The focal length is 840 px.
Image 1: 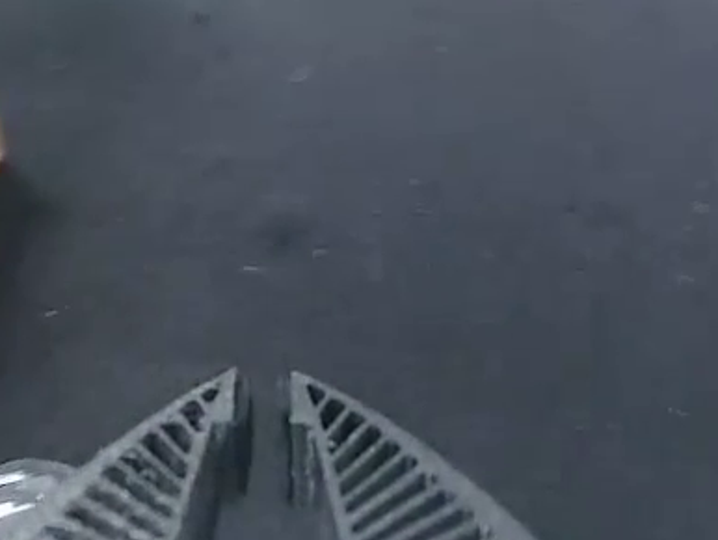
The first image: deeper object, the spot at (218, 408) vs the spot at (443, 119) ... the spot at (443, 119)
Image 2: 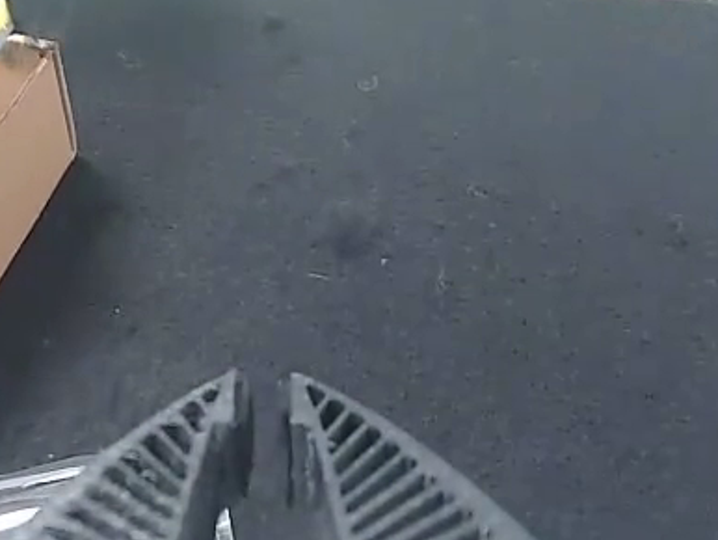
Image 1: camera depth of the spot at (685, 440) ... 0.25m
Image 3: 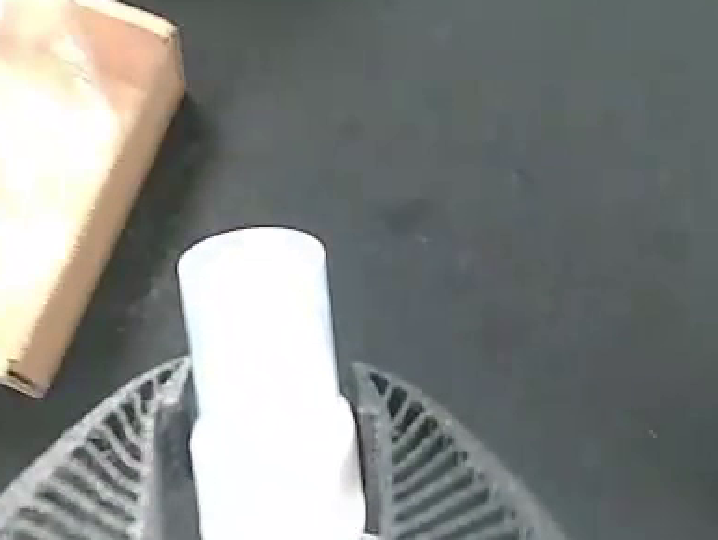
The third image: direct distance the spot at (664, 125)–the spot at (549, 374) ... 0.13m
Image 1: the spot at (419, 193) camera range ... 0.30m
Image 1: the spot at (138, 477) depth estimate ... 0.10m
